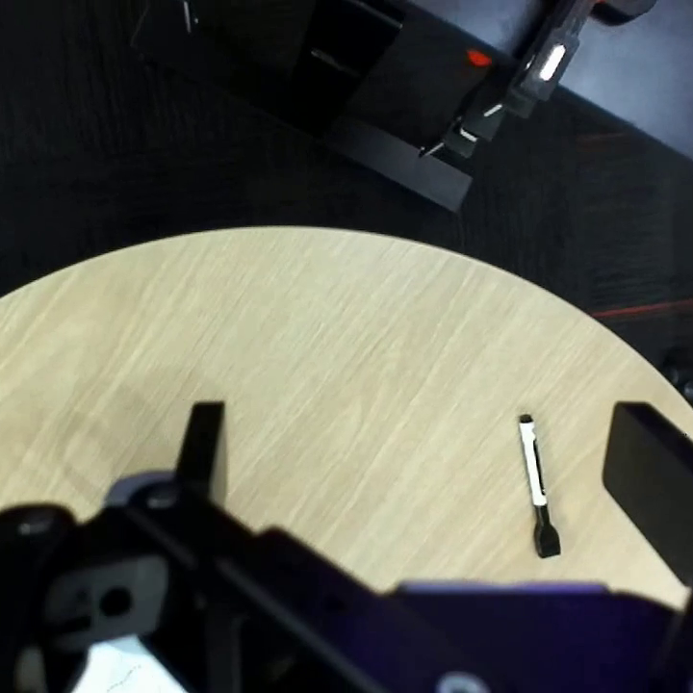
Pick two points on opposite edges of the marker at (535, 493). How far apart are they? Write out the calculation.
True size ~ 11.6 cm
Endpoints: (519, 419), (549, 555)
Size in pixels = sqrt((549 - 519)**2 + (555 - 419)**2) = 139 px
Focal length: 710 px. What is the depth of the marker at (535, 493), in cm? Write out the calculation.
Distance = focal length * true size / size in pixels = 710 * 11.6 / 139 = 59.3 cm
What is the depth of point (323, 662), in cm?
7.7
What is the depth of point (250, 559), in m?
0.093
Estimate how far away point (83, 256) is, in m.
1.273
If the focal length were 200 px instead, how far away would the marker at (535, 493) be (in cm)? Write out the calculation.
Distance = focal length * true size / size in pixels = 200 * 11.6 / 139 = 16.7 cm
